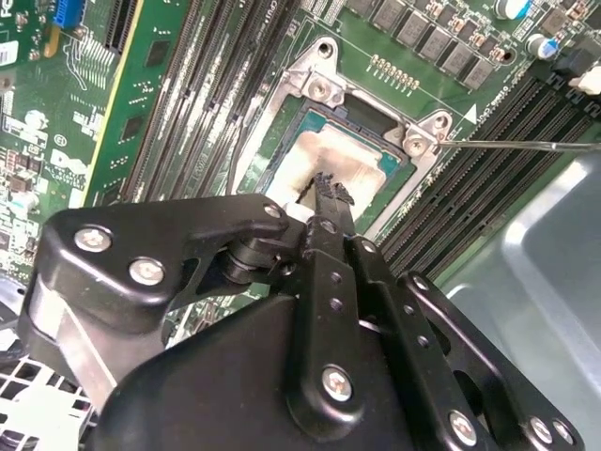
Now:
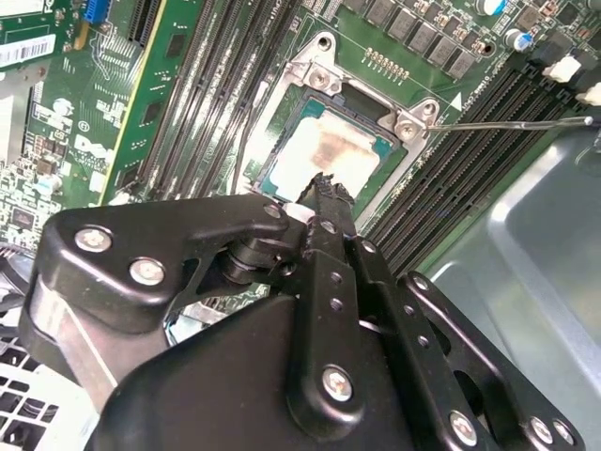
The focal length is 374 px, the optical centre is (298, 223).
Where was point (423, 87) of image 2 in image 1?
[434, 98]
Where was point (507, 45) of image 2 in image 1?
[529, 52]
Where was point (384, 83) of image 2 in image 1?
[391, 93]
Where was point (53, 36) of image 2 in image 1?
[14, 43]
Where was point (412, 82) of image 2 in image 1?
[422, 92]
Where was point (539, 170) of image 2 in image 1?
[560, 187]
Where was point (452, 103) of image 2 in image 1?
[466, 116]
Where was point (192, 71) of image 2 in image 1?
[177, 81]
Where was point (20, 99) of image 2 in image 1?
out of view
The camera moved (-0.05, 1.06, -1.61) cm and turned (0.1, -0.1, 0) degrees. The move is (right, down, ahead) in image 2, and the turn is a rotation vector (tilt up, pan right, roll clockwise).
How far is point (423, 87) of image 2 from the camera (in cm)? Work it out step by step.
In image 1: (434, 98)
Lens distortion: small
With the camera's turn undone = (434, 98) rotated by (-0.1, 0.1, 0) degrees = (435, 99)
Shift in x = 435 - 423 = 12 px
Pixels from centre = 435 - 298 = 137 px
Depth = (focal length * move right - pixels from centre * move ahead) / shift = (374 * (-0.05) - 137 * (-1.61)) / 12 = (-18.7 - (-220.57)) / 12 = 201.87 / 12 = 16.8 cm
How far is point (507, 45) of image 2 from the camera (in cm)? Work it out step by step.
In image 1: (529, 52)
Lens distortion: small
With the camera's turn undone = (529, 52) rotated by (-0.1, 0.1, 0) degrees = (530, 53)
Shift in x = 530 - 507 = 23 px
Pixels from centre = 530 - 298 = 232 px
Depth = (focal length * move right - pixels from centre * move ahead) / shift = (374 * (-0.05) - 232 * (-1.61)) / 23 = (-18.7 - (-373.52)) / 23 = 354.82 / 23 = 15.4 cm
